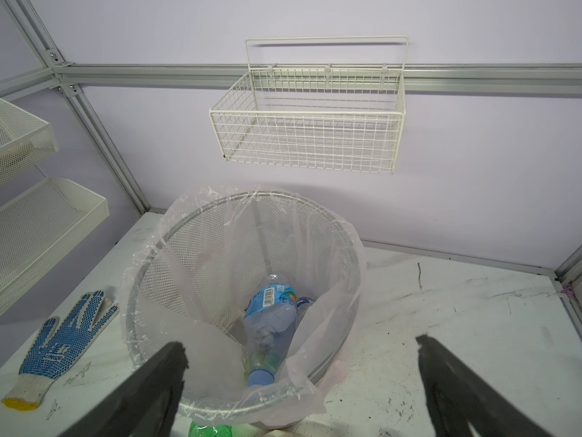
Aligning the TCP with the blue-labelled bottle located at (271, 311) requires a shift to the left.
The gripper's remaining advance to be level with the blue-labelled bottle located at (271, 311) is 22 cm.
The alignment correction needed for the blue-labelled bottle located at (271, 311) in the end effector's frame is 4 cm left and 22 cm down.
